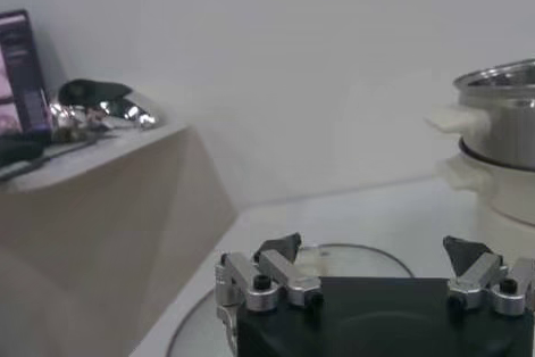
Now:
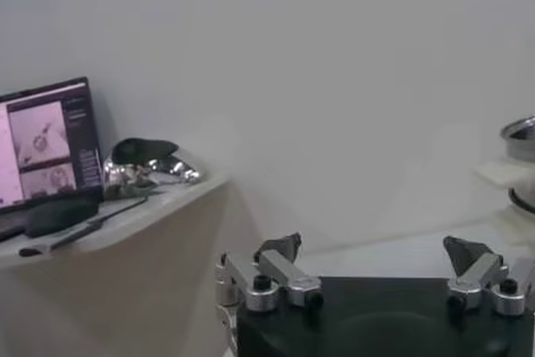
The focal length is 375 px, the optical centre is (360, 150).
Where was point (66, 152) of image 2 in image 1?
[8, 92]
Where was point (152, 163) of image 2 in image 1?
[104, 105]
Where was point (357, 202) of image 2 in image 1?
[319, 153]
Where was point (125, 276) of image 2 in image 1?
[81, 223]
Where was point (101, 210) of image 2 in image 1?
[46, 152]
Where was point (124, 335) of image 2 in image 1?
[83, 281]
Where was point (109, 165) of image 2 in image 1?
[56, 107]
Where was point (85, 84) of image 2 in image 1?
[25, 18]
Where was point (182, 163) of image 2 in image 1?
[136, 107]
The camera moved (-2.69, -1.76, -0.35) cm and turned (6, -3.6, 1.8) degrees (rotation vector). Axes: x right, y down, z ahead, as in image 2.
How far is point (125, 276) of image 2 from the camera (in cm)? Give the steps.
Match in image 1: (81, 223)
Lens distortion: small
With the camera's turn undone = (81, 223) rotated by (-6, 3.6, -1.8) degrees = (112, 269)
Parallax in x = 112 - 125 = -13 px
Pixels from centre = 112 - 360 = -248 px
Depth = (focal length · move right - pixels from centre · move ahead) / parallax = (375 · (-2.69) - (-248) · (-0.35)) / (-13) = (-1008.75 - 86.8) / (-13) = -1095.55 / (-13) = 84.3 cm
